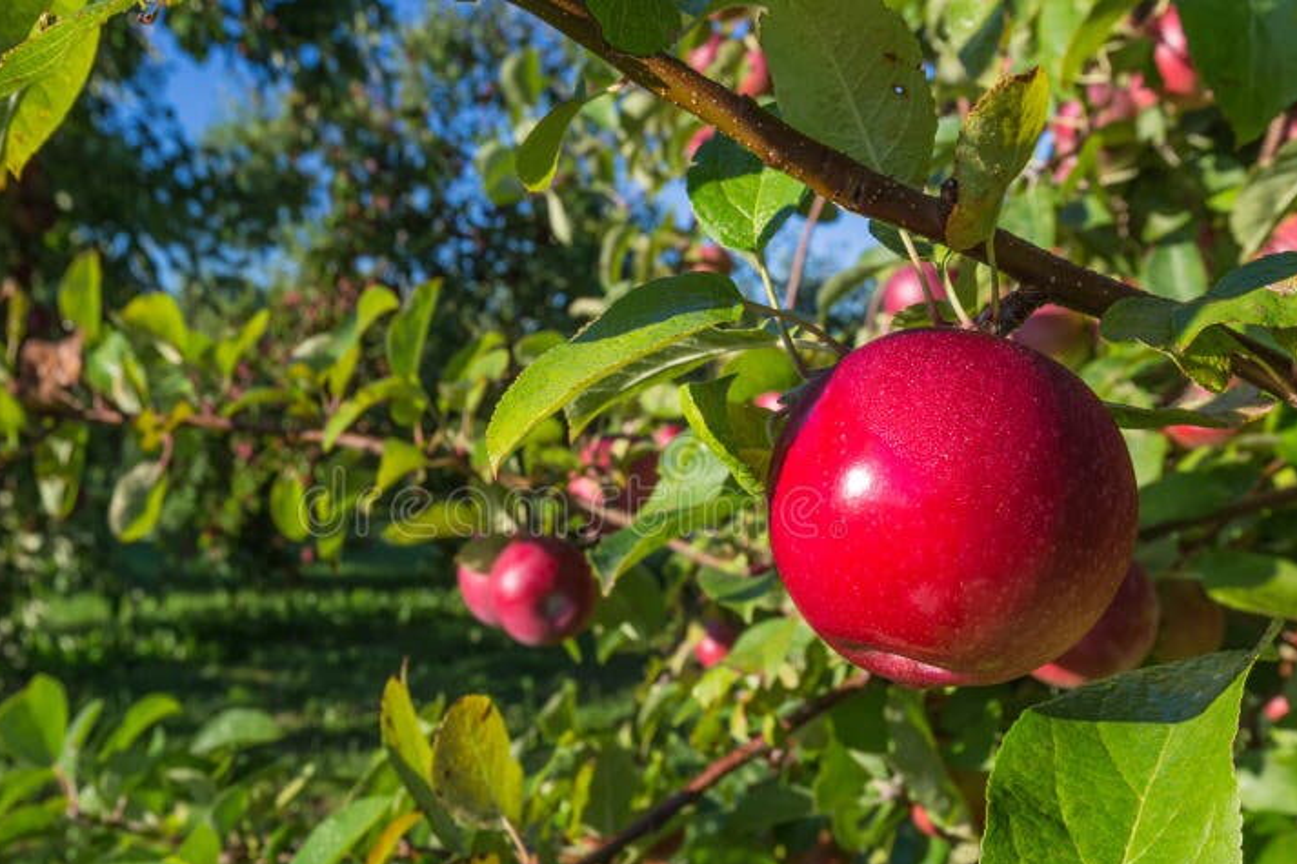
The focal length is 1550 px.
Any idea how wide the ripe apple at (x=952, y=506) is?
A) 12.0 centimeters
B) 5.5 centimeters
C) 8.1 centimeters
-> C)
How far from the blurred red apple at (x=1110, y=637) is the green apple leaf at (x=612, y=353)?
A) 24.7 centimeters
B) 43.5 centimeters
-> A)
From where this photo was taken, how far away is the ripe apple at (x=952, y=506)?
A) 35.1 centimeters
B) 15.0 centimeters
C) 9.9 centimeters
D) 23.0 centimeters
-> A)
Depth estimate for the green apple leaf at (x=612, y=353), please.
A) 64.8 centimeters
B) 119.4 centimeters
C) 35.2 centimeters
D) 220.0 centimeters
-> C)
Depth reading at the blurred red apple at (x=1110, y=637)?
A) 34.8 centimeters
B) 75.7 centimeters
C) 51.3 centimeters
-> C)
